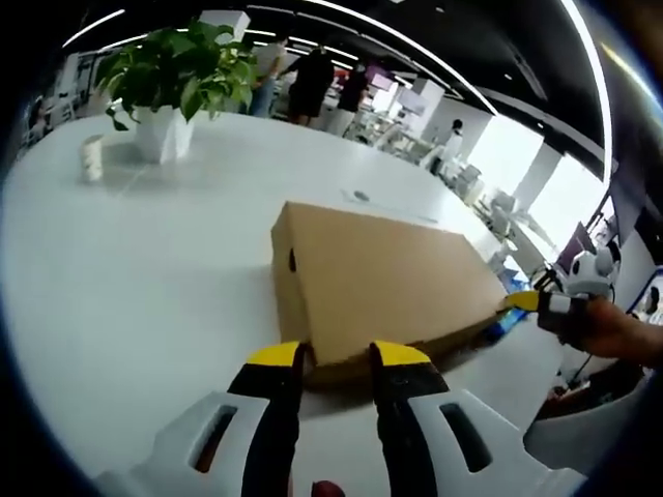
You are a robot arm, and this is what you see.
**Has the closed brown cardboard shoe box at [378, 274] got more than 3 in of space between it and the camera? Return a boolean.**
true

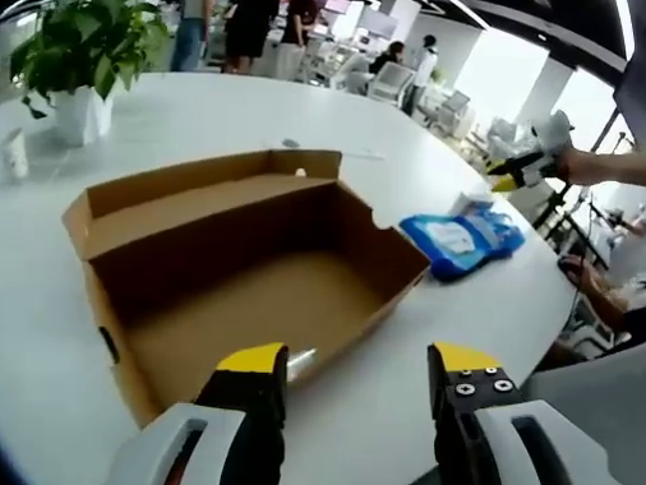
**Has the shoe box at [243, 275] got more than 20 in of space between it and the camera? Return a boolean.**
false

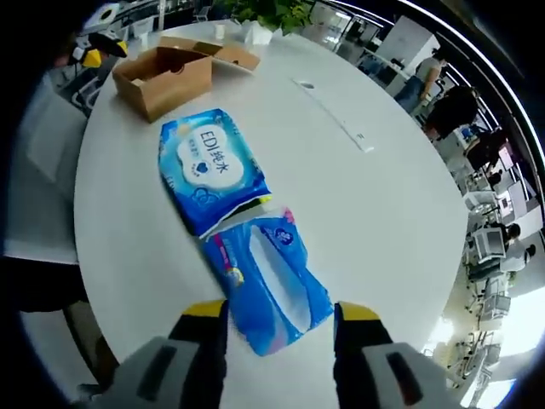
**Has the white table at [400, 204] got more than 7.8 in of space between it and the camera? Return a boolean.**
true

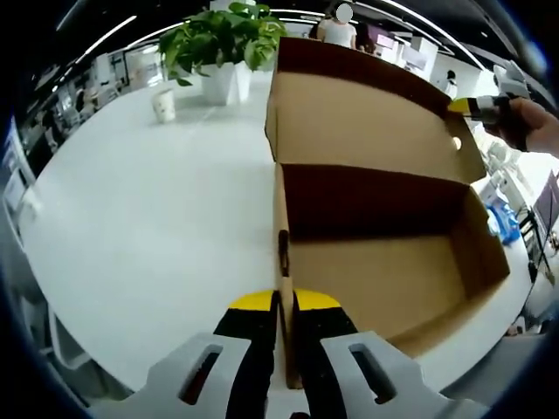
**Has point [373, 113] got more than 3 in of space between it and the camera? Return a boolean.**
true

